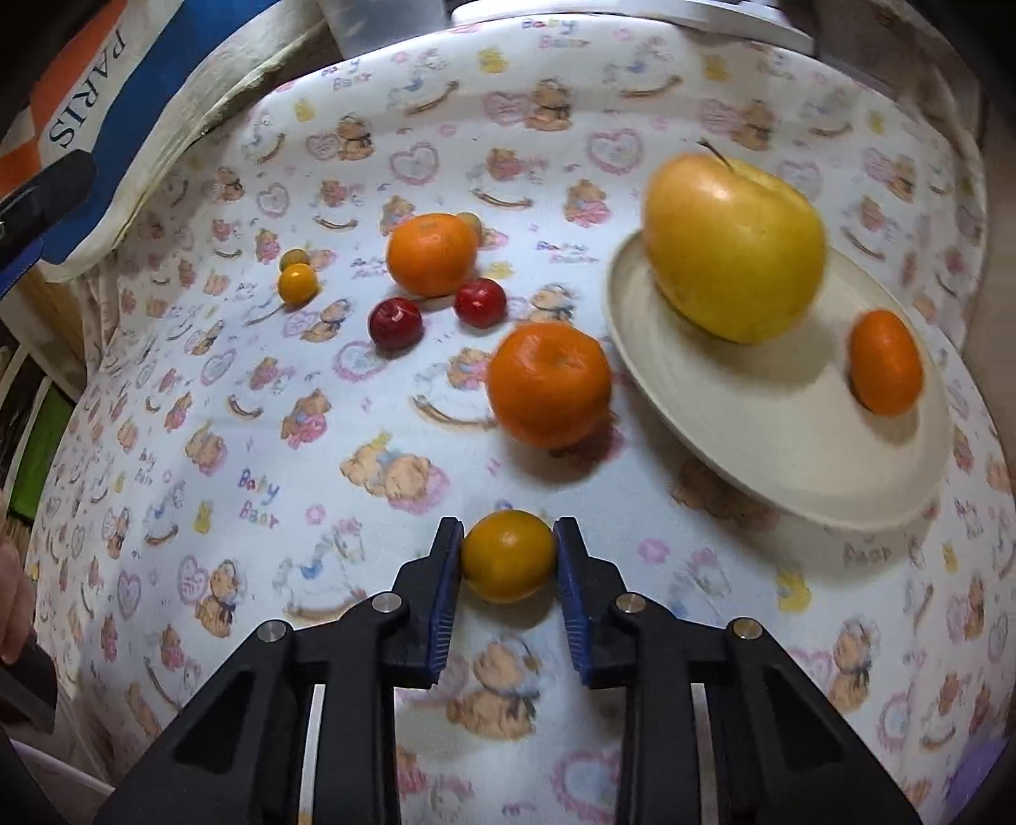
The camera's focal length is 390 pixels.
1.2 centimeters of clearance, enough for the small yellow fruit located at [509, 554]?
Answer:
No.
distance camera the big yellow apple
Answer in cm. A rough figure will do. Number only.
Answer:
11
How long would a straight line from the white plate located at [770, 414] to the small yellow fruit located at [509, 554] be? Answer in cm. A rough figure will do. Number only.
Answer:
12
